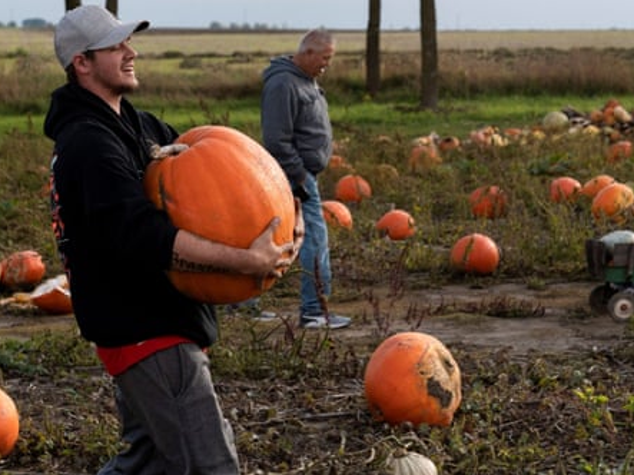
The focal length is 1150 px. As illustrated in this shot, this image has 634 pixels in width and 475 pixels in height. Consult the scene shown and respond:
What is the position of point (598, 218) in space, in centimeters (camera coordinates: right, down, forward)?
(269, -18, 1109)

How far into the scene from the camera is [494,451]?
5.40 m

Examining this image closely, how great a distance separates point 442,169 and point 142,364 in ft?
36.8

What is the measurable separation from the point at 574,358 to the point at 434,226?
4.67 metres

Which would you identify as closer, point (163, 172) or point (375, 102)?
point (163, 172)

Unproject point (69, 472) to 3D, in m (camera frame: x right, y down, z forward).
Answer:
(-1.15, 1.09, 5.30)

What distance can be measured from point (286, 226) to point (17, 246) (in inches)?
314

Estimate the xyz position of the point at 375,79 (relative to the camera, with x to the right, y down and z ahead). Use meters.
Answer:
(1.57, -4.24, 30.86)

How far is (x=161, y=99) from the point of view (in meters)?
29.7

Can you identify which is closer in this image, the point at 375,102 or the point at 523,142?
the point at 523,142

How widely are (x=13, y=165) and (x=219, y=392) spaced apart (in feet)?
32.0

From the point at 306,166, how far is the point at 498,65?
2948cm

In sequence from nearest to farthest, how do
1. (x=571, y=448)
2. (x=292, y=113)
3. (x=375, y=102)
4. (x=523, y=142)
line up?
(x=571, y=448), (x=292, y=113), (x=523, y=142), (x=375, y=102)

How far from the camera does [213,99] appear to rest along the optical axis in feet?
102

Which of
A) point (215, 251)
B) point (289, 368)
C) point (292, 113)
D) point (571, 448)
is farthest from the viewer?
point (292, 113)

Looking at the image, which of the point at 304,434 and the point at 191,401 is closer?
the point at 191,401

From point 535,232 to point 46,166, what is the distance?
7.01 metres

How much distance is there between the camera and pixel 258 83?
107ft

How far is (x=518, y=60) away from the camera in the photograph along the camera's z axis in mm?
41049

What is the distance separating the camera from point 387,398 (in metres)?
5.70

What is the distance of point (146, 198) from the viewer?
143 inches

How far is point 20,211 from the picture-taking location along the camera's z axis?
12364 mm

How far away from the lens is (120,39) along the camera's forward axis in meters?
3.76
